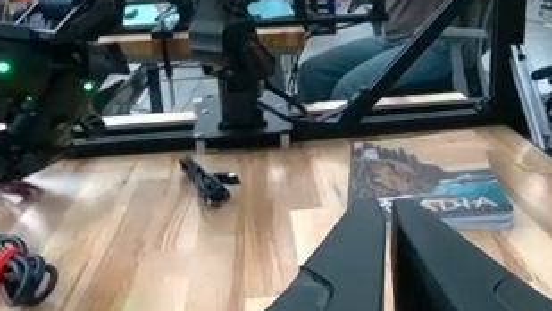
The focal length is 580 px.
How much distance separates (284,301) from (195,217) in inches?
20.34

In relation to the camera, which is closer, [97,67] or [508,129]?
[97,67]

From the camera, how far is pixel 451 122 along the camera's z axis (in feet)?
2.504

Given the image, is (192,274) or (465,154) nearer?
(192,274)

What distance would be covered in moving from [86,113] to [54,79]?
0.164 feet

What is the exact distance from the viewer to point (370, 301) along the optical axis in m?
0.068

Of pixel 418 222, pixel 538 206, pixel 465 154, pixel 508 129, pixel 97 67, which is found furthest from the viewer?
pixel 508 129

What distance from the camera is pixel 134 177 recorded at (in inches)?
27.09

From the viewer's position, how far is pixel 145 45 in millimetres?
1700

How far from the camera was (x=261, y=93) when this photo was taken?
766 millimetres

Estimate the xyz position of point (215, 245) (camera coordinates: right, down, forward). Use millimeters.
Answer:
(-52, 79, 525)

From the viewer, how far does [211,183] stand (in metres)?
0.619

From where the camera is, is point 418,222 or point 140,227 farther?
point 140,227

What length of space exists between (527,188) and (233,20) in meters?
0.365

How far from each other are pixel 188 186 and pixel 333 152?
17.9 centimetres

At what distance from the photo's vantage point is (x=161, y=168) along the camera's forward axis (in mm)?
713

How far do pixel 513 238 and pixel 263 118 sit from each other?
381mm

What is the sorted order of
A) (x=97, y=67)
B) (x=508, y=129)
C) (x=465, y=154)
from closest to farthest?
1. (x=97, y=67)
2. (x=465, y=154)
3. (x=508, y=129)

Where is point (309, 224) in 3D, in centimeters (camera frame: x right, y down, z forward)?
(3.3, 6.4, 54.5)

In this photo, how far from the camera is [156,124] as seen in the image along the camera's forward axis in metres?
0.822

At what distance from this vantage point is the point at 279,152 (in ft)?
2.378

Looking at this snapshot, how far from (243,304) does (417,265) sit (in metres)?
0.371

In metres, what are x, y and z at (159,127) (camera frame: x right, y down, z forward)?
(-0.155, -0.039, 0.811)
